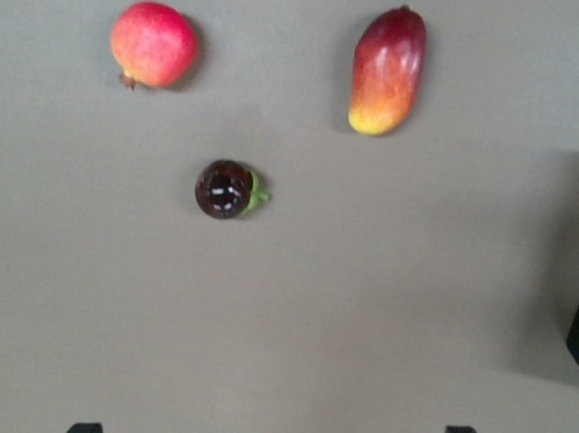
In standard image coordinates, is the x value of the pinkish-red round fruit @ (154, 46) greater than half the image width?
no
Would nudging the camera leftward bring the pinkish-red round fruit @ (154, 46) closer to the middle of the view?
yes
